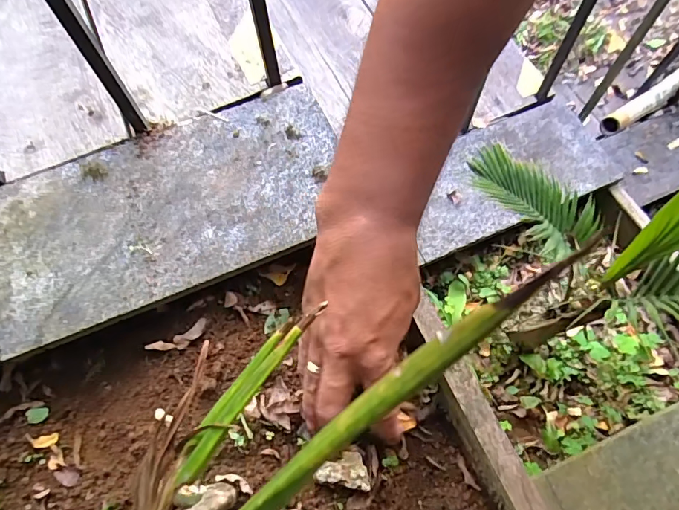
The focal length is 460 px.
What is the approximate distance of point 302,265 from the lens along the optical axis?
411 millimetres

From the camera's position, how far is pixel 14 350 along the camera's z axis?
0.34 m

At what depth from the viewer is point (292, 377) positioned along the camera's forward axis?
1.229 ft

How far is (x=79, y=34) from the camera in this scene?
315 mm

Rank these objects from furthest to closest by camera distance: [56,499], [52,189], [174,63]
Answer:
[174,63], [52,189], [56,499]

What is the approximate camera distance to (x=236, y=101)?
0.43 meters

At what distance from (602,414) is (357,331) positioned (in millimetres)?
453

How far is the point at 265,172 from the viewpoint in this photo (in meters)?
0.40

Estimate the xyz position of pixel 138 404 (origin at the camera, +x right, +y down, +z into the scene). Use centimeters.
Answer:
(-16.4, 12.2, 37.5)

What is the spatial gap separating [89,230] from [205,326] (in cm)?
12.1

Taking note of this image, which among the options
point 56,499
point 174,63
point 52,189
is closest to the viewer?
point 56,499

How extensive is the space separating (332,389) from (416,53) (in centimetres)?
21.2

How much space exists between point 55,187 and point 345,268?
0.886 feet

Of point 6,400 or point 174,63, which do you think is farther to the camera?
point 174,63

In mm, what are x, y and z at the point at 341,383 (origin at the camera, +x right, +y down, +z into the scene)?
(1, 86, 307)

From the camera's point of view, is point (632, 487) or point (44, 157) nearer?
point (44, 157)

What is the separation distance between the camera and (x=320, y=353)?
0.32m

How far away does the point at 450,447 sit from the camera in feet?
1.22

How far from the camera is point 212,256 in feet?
1.20

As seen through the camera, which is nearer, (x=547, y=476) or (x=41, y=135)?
(x=41, y=135)

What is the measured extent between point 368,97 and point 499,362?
0.45 meters

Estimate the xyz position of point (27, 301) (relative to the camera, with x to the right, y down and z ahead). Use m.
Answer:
(-0.238, 0.035, 0.350)

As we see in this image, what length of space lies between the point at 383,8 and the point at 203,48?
26.3 cm
